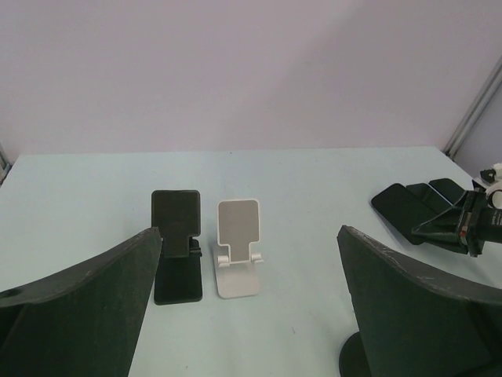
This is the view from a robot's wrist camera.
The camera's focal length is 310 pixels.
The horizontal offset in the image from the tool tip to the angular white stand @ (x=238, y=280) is 22 millimeters left.
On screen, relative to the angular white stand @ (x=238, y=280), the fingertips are higher.
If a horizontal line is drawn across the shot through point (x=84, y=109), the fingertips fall below it.
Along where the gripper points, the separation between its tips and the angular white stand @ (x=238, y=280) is 116 millimeters.
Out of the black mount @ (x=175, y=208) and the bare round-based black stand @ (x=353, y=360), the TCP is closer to the black mount.
